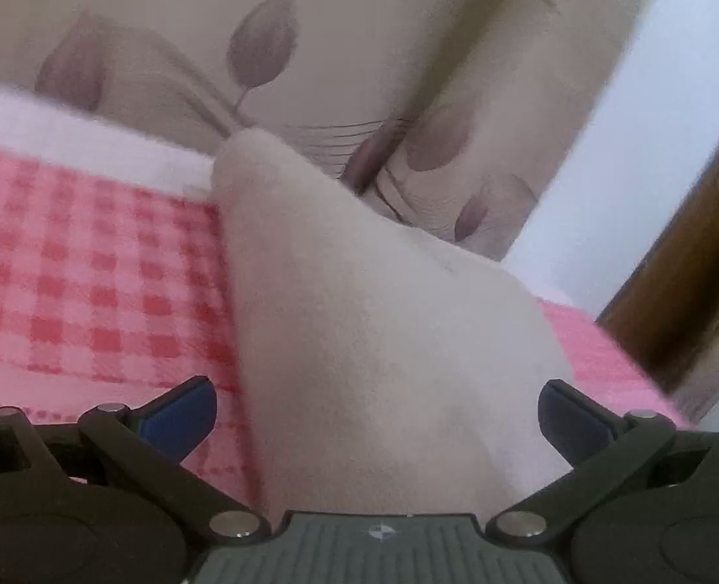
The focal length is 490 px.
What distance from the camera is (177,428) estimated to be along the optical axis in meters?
0.111

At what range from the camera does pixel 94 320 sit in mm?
172

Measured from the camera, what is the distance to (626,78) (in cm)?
51.1

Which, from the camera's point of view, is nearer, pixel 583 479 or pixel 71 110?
pixel 583 479

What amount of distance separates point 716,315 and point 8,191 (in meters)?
1.378

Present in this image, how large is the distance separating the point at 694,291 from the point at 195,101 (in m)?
1.177

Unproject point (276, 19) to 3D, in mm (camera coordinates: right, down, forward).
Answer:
(-68, -213, 334)

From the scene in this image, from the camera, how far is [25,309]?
0.503 feet

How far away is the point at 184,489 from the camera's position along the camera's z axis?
0.070 meters

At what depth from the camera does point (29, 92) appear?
276 mm

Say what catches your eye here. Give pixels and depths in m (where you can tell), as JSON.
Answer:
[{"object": "pink checked bedspread", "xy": [26, 288], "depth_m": 0.161}, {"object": "folded beige cloth", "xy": [379, 326]}]

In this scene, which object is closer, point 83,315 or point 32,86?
point 83,315

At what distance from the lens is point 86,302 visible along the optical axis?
177 millimetres

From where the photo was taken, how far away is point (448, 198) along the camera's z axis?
1.606ft

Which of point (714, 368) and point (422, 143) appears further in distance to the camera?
point (714, 368)

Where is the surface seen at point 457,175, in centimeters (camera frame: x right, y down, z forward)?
(9.8, -11.7, 46.7)

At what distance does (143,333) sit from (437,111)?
330mm

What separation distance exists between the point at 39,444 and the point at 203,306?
0.150 metres
